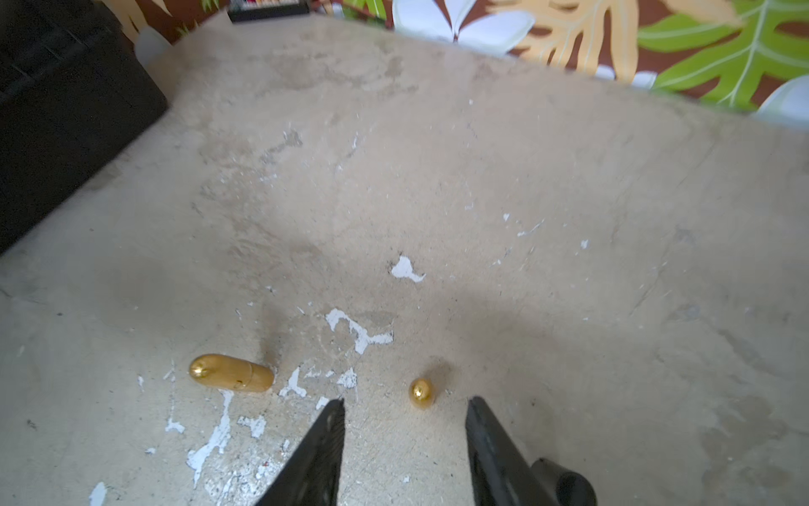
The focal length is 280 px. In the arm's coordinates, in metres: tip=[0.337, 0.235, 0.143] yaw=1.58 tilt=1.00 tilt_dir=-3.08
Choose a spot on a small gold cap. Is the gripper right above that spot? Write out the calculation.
Small gold cap: at (422, 393)
Where the gripper would land: (419, 425)
Gap right in the picture ≈ 0.004 m
Gap up in the picture ≈ 0.016 m
Picture right, in the arm's axes = (cos(yaw), sin(yaw)) = (cos(1.58), sin(1.58)) = (-0.009, 1.000)
Picture up, in the arm's axes = (-sin(yaw), cos(yaw)) = (-1.000, -0.009)
Move = gap right × picture right + gap up × picture up = 0.004 × (-0.009, 1.000) + 0.016 × (-1.000, -0.009) = (-0.016, 0.004) m
New position = tip + move = (0.337, 0.235) + (-0.016, 0.004) = (0.321, 0.239) m
Length of the move = √((-0.016)² + 0.004²) = 0.016 m
Lined up (within 0.02 m)? 0.016 < 0.02, so yes
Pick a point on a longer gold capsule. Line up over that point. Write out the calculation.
Longer gold capsule: at (230, 372)
Where the gripper would land: (419, 425)
Gap right in the picture ≈ -0.119 m
Gap up in the picture ≈ 0.025 m
Picture right, in the arm's axes = (cos(yaw), sin(yaw)) = (cos(1.58), sin(1.58)) = (-0.009, 1.000)
Picture up, in the arm's axes = (-sin(yaw), cos(yaw)) = (-1.000, -0.009)
Move = gap right × picture right + gap up × picture up = -0.119 × (-0.009, 1.000) + 0.025 × (-1.000, -0.009) = (-0.024, -0.119) m
New position = tip + move = (0.337, 0.235) + (-0.024, -0.119) = (0.313, 0.116) m
Length of the move = √((-0.024)² + (-0.119)²) = 0.121 m
Lined up before the move (within 0.02 m)? 0.121 ≥ 0.02, so no
